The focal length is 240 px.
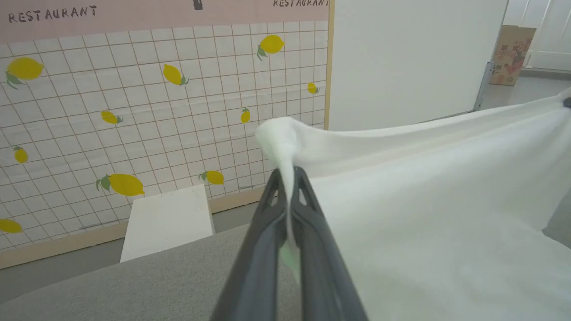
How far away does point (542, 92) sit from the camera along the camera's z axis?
2076mm

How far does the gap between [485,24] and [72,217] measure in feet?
6.435

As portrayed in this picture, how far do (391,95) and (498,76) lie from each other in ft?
6.261

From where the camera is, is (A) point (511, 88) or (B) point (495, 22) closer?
(B) point (495, 22)

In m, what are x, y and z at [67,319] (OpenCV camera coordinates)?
(-0.239, 0.176, 0.248)

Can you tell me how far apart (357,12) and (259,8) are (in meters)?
0.473

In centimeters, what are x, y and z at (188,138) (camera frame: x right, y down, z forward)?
(-29.6, -6.7, 73.6)

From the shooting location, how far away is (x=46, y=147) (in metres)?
0.599

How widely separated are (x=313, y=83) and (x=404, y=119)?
742 millimetres

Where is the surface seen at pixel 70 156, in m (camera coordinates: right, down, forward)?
(-0.585, -0.011, 0.633)

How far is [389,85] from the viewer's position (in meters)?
1.161

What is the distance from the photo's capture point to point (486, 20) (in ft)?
3.988

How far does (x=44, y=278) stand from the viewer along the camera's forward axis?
68.9 cm

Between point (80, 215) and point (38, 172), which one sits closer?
point (38, 172)

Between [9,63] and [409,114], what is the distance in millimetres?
1512

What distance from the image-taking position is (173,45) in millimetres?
607

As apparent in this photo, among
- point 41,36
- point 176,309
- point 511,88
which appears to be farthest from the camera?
point 511,88

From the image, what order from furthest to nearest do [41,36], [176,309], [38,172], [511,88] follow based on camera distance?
1. [511,88]
2. [38,172]
3. [41,36]
4. [176,309]

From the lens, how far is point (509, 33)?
209.9cm

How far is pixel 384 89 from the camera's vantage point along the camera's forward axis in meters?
1.158

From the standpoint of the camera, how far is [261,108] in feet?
2.557

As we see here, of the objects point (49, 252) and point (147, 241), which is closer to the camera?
point (147, 241)

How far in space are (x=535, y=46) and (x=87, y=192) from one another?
3.995 metres
